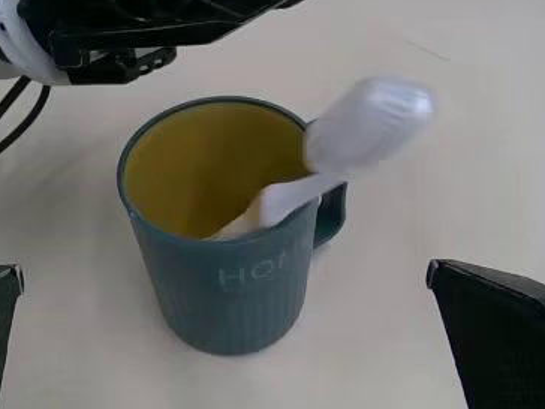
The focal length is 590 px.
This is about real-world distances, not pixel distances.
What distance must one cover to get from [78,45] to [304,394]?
0.172 m

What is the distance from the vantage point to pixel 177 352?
27.3 cm

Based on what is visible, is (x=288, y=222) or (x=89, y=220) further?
(x=89, y=220)

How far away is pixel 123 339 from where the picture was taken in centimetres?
27.7

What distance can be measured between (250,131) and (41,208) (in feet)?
0.493

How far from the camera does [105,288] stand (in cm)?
29.6

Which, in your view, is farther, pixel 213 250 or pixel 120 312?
pixel 120 312

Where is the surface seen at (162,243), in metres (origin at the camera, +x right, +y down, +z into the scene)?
(-0.039, 0.014, 0.207)

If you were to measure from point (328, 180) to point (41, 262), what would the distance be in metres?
0.178

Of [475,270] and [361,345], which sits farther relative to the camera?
[361,345]

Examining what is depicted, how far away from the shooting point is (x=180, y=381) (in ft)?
0.863

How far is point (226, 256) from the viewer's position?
20.7 centimetres

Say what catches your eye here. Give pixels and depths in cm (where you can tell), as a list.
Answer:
- toothbrush [333,156]: 19.7 cm
- mug [223,240]

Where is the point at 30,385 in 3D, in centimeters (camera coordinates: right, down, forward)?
(-11.3, 8.5, 26.1)

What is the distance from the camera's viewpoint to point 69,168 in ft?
1.144

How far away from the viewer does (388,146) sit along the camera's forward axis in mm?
186

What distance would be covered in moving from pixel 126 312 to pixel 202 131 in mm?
102

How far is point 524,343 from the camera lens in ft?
0.259
